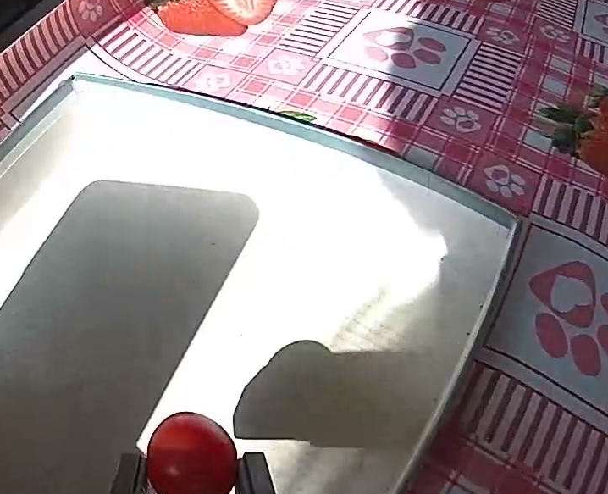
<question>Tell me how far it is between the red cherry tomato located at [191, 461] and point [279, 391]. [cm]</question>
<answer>It comes to 6 cm.</answer>
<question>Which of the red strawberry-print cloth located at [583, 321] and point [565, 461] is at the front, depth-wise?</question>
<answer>Point [565, 461], by the look of it.</answer>
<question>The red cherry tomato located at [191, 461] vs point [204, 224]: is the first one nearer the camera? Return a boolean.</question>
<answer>True</answer>
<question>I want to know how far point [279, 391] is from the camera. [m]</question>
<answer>Around 0.16 m.</answer>
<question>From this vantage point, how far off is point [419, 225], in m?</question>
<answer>0.19 m from the camera.</answer>
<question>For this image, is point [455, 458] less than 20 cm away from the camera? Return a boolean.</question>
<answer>True</answer>
